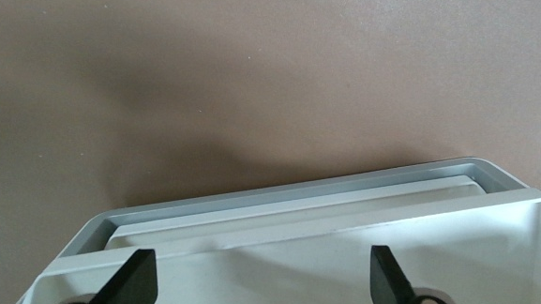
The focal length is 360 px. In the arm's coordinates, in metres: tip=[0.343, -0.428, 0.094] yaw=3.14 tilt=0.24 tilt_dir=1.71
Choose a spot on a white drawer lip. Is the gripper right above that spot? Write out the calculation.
White drawer lip: pixel (295, 259)
Spot straight below the gripper: (266, 252)
Offset right in the image ≈ 0.013 m
Offset up in the image ≈ -0.005 m
Image right, in the arm's axes = (cos(yaw), sin(yaw)) = (cos(3.14), sin(3.14)) = (-1.000, 0.002)
Image up, in the arm's axes = (-sin(yaw), cos(yaw)) = (-0.002, -1.000)
Move = offset right × image right + offset up × image up = 0.013 × (-1.000, 0.002) + (-0.005) × (-0.002, -1.000) = (-0.013, 0.005) m
Goal = tip + move = (0.343, -0.428) + (-0.013, 0.005) = (0.330, -0.423) m
Length of the move = √((-0.013)² + 0.005²) = 0.014 m
Lined up (within 0.02 m)? 0.014 < 0.02, so yes
